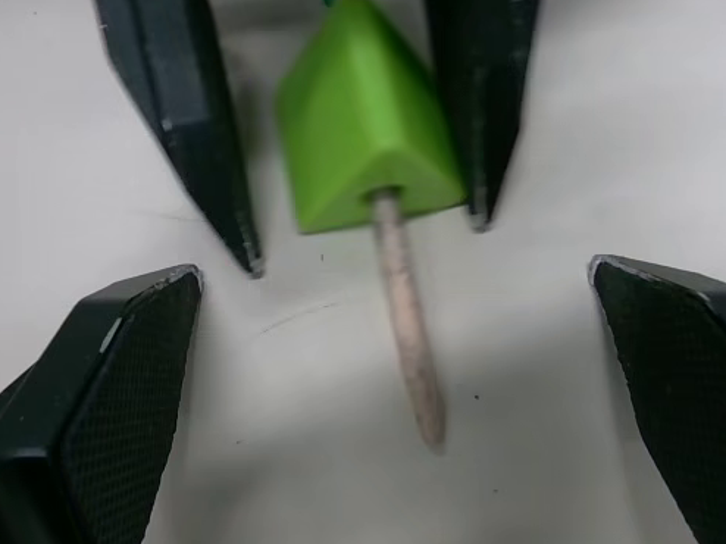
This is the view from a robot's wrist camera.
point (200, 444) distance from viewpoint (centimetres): 10
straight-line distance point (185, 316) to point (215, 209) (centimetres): 2
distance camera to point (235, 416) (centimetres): 10
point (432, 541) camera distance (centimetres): 9
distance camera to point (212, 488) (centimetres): 10
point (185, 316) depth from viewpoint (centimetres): 9
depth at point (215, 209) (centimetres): 9
